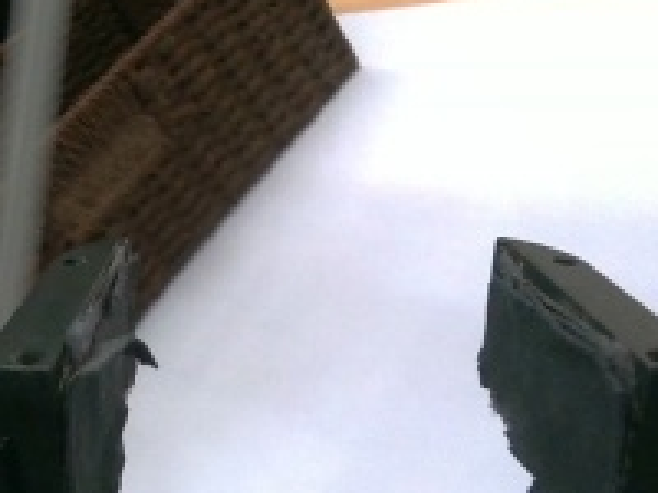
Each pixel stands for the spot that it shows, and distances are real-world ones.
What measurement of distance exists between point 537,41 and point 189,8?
197 mm

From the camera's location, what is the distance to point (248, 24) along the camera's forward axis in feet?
1.397

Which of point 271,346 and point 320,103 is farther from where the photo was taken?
point 320,103

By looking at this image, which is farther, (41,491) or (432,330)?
(432,330)

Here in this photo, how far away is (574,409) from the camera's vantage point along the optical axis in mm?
85

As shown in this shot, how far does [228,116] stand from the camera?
0.429 meters

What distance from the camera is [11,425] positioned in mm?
71

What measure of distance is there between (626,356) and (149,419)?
1.047 ft

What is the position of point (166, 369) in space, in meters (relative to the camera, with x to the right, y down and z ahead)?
(-0.089, 0.067, 0.379)

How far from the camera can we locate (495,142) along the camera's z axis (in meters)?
0.377

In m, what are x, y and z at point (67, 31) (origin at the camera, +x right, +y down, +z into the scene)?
(-0.224, -0.185, 0.592)

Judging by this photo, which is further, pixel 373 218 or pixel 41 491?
pixel 373 218

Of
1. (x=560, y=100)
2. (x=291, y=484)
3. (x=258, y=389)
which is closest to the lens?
(x=291, y=484)

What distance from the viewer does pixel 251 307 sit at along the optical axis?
1.249ft

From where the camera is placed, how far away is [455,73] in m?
0.435

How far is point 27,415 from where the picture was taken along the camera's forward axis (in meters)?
0.071

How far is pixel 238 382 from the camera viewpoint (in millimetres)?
348

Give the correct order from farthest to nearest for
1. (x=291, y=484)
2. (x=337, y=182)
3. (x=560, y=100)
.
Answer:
(x=337, y=182) → (x=560, y=100) → (x=291, y=484)

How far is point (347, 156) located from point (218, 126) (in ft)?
0.258

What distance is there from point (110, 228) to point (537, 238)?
0.731 feet

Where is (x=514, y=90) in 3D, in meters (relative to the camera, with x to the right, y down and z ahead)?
(0.098, -0.084, 0.397)

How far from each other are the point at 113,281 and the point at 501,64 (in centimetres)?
35.6

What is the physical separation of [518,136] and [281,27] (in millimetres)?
163
